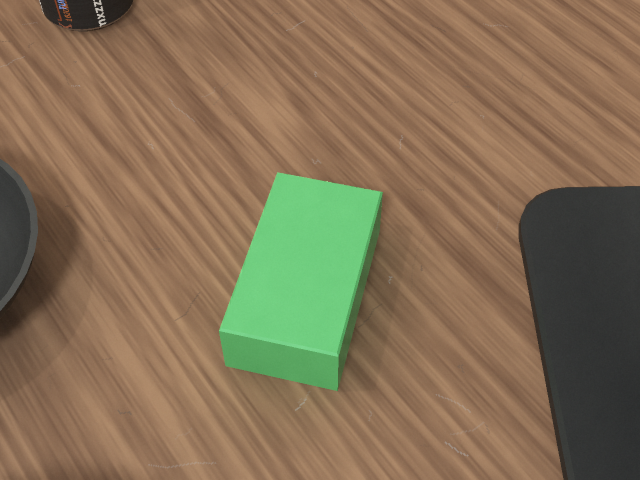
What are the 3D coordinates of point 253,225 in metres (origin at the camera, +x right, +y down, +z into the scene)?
(-0.031, -0.007, 0.417)

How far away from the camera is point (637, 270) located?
0.388 meters

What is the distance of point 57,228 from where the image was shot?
0.416m

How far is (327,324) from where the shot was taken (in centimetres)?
34.8

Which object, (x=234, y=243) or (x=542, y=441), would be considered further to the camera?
(x=234, y=243)

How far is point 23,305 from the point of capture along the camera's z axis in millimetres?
391

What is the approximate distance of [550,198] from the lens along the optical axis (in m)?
0.413

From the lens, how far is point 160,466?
345mm

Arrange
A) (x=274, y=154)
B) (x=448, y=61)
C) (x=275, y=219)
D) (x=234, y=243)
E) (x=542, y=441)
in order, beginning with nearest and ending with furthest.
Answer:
(x=542, y=441), (x=275, y=219), (x=234, y=243), (x=274, y=154), (x=448, y=61)

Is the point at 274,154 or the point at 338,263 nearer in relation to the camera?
the point at 338,263

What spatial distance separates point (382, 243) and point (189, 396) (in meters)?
0.114

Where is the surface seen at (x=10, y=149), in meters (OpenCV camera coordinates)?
(-0.157, -0.046, 0.447)

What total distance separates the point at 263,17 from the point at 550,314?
0.245 m

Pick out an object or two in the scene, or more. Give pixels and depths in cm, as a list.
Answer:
- block [303, 281]: 36.1 cm

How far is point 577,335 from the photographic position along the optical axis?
36.9 centimetres

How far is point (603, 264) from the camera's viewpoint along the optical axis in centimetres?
39.0

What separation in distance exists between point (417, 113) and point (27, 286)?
212 millimetres

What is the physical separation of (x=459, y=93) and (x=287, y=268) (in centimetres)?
16.4
